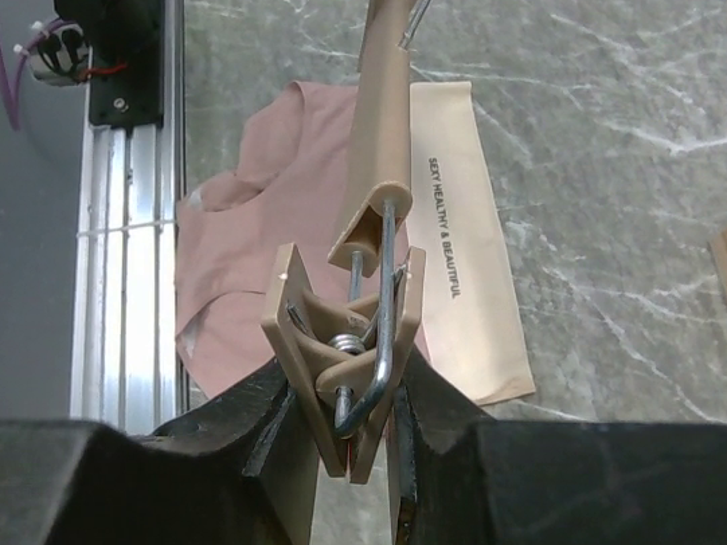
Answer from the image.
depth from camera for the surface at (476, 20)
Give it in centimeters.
51.2 centimeters
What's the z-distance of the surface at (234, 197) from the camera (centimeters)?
47.6 centimeters
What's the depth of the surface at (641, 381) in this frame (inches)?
15.9 inches
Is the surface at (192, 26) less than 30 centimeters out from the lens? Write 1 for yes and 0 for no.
0
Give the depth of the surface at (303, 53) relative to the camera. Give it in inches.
20.3 inches
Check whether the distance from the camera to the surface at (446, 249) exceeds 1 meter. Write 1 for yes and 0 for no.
0
